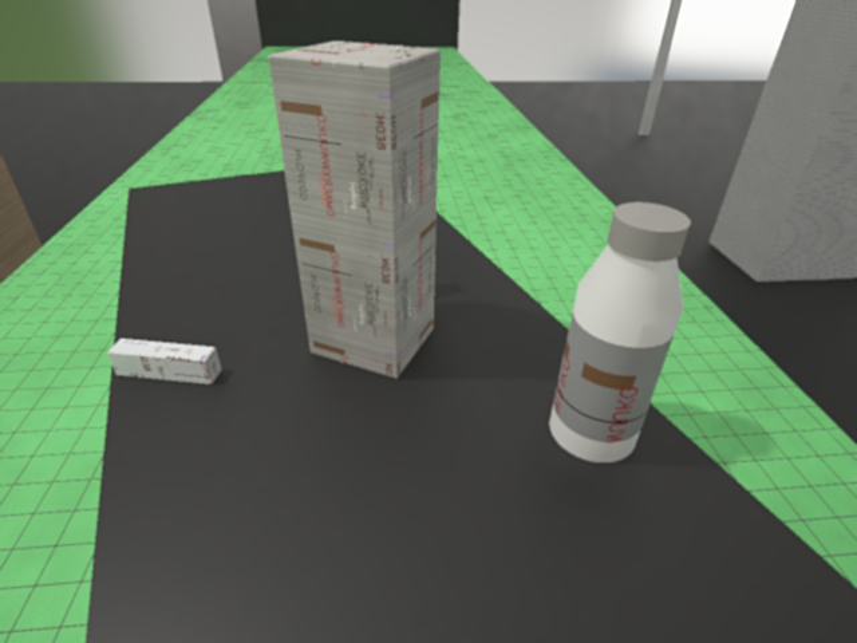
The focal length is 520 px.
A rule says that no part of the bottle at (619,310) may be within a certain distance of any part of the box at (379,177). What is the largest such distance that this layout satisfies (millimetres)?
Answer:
Approx. 93 mm
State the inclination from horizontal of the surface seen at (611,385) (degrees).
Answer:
Approx. 90°
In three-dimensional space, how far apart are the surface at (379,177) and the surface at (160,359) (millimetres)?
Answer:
Approx. 171 mm
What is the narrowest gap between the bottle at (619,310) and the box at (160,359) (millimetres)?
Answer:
Approx. 199 mm
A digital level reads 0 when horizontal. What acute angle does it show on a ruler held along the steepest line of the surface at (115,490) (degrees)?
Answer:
Approx. 0°
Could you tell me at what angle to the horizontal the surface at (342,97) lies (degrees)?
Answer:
Approx. 90°
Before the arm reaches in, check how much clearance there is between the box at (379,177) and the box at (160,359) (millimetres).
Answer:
Approx. 55 mm
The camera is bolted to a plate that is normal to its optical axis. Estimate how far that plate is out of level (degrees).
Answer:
Approx. 55°
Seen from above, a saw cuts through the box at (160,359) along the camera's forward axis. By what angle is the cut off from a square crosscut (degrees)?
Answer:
Approx. 7°
